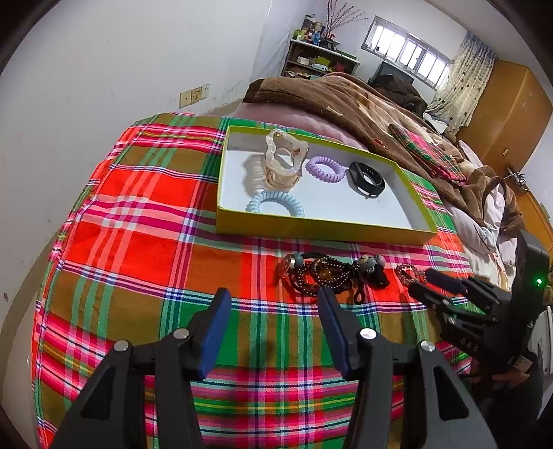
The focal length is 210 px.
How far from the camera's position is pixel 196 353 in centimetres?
6.9

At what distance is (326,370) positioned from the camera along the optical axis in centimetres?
13.8

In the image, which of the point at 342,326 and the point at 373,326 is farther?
the point at 373,326

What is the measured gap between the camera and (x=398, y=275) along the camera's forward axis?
208 mm

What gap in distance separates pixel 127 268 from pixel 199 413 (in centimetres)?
12.2

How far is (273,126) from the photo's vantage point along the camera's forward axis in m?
0.323

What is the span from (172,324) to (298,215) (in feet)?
0.493

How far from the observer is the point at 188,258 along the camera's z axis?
163 mm

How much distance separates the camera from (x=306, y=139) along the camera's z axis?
0.892 ft

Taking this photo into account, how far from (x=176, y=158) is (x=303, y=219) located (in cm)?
17.3

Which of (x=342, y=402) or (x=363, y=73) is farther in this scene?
(x=363, y=73)

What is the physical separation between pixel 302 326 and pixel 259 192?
0.143m

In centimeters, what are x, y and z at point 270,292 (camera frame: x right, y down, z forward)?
(-0.2, 4.4, 16.6)

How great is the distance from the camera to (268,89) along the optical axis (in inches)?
16.86

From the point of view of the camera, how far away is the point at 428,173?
545mm

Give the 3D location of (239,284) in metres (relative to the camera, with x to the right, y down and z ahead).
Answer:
(-0.027, 0.036, 0.164)

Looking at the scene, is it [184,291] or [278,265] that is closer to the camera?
[184,291]

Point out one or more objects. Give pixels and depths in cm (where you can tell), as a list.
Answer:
- yellow-green box [311,230]: 19.0 cm
- sparkly rhinestone clip [410,273]: 21.4 cm
- blue coil tie [275,204]
- lilac coil tie [325,169]
- black band [366,178]
- brown blanket [346,100]: 54.8 cm
